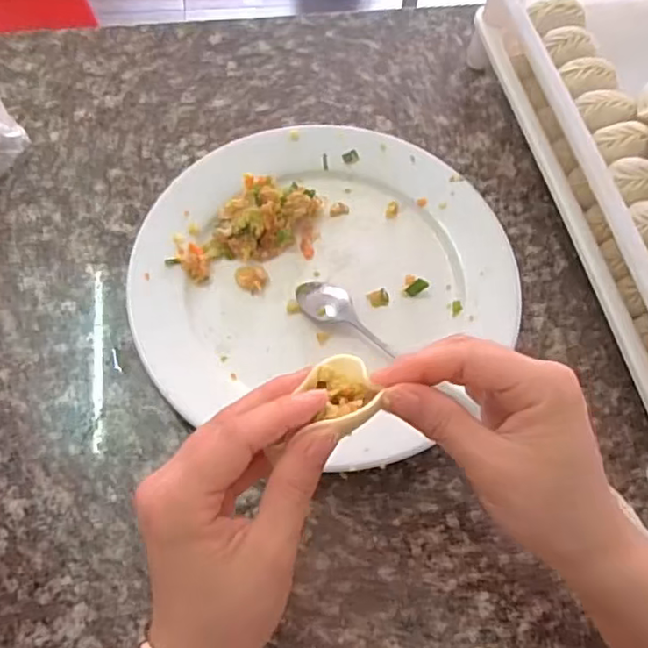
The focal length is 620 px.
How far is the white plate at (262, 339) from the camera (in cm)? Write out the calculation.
Edges: (125, 297), (521, 297)
Real span: about 26.3 cm
Span in pixels = 521 - 125 = 396 px
Distance = focal length * real span / span in pixels = 620 * 26.3 / 396 = 41.2 cm
